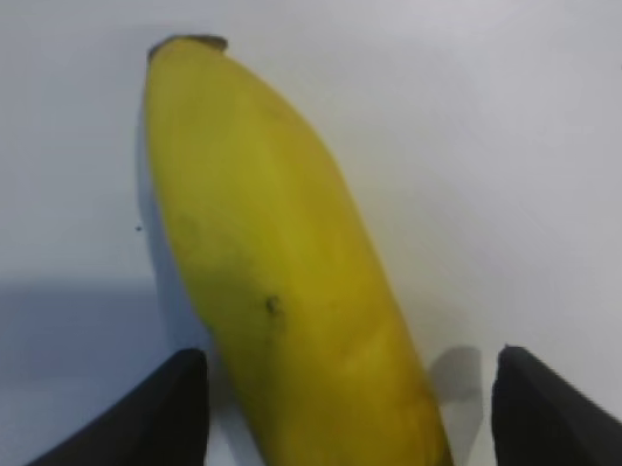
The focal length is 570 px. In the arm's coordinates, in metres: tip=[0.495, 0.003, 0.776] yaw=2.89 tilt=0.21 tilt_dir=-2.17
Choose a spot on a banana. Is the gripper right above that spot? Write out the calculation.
Banana: pixel (276, 259)
Where the gripper would land: (353, 407)
Offset right in the picture ≈ -0.015 m
Offset up in the picture ≈ 0.037 m
Picture right, in the arm's axes = (cos(yaw), sin(yaw)) = (cos(2.89), sin(2.89)) = (-0.969, 0.249)
Picture up, in the arm's axes = (-sin(yaw), cos(yaw)) = (-0.249, -0.969)
Move = offset right · picture right + offset up · picture up = -0.015 · (-0.969, 0.249) + 0.037 · (-0.249, -0.969) = (0.005, -0.040) m
Goal = tip + move = (0.495, 0.003) + (0.005, -0.040) = (0.500, -0.037) m
Length of the move = √(0.005² + (-0.040)²) = 0.040 m
Lined up (within 0.02 m)? 0.040 ≥ 0.02, so no
